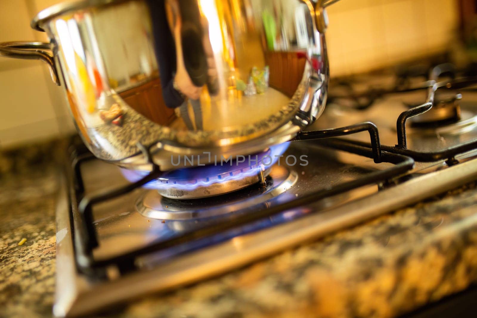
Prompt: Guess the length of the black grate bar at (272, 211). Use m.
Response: 0.230 meters

